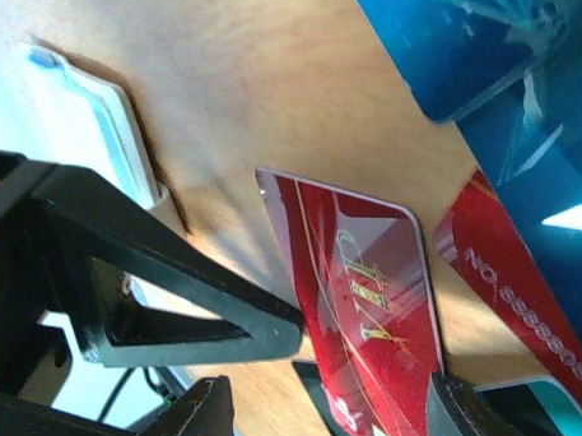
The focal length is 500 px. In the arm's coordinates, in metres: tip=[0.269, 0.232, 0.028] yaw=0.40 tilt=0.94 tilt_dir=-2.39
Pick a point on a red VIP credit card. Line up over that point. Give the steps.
Red VIP credit card: at (371, 306)
Spot straight below the gripper: (398, 353)
Error right in the picture ≈ -0.008 m
Error up in the picture ≈ 0.007 m
Picture right, in the arm's axes = (cos(yaw), sin(yaw)) = (cos(0.40), sin(0.40)) = (0.921, 0.389)
Picture up, in the arm's axes = (-sin(yaw), cos(yaw)) = (-0.389, 0.921)
Move = error right × picture right + error up × picture up = -0.008 × (0.921, 0.389) + 0.007 × (-0.389, 0.921) = (-0.010, 0.003) m
New position = tip + move = (0.269, 0.232) + (-0.010, 0.003) = (0.259, 0.235) m
Length of the move = √((-0.010)² + 0.003²) = 0.010 m
Lined up before the move (within 0.02 m)? 0.010 < 0.02, so yes
